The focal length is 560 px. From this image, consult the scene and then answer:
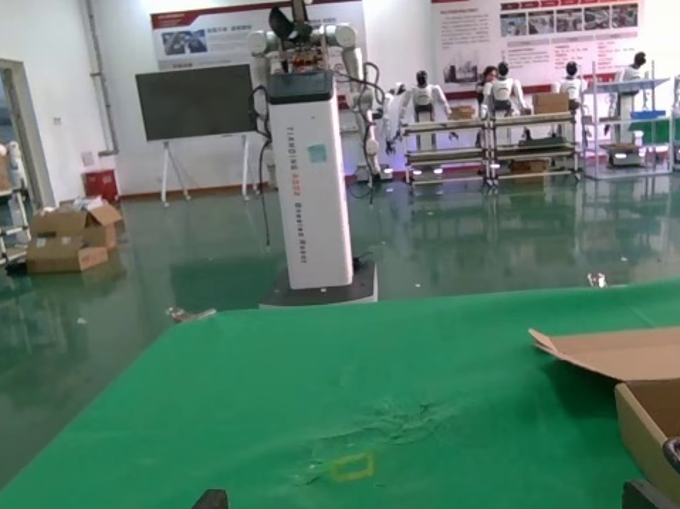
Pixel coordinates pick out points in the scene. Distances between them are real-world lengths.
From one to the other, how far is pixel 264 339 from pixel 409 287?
2.55 m

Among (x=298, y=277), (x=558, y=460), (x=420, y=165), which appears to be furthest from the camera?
(x=420, y=165)

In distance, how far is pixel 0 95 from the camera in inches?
240.50

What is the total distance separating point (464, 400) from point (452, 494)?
15.0 cm

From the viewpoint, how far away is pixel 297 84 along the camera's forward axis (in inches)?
108.94

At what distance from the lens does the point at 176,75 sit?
22.103 ft

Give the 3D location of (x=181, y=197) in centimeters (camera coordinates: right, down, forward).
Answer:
(-198.3, -71.1, 715.7)

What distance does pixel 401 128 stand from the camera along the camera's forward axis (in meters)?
6.02

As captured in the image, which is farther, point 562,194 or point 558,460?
point 562,194

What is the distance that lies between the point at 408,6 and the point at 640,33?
8.959ft

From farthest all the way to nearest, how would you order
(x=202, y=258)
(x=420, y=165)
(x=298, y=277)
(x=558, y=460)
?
(x=420, y=165), (x=202, y=258), (x=298, y=277), (x=558, y=460)

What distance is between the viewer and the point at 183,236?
17.277 feet

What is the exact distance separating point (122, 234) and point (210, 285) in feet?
6.62

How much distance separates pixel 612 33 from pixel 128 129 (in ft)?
19.71

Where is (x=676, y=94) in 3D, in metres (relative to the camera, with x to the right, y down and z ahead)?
(3.539, -1.691, 5.594)

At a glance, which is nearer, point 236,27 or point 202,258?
point 202,258

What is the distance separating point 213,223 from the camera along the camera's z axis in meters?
5.60

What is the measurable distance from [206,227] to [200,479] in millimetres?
5131

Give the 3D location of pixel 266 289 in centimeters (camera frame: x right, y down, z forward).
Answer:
(-48.1, 23.5, 372.4)

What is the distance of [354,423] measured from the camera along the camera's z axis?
1.886 feet

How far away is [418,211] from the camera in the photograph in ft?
16.23

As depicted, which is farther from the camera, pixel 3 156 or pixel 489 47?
pixel 489 47

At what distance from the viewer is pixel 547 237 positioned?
12.943ft
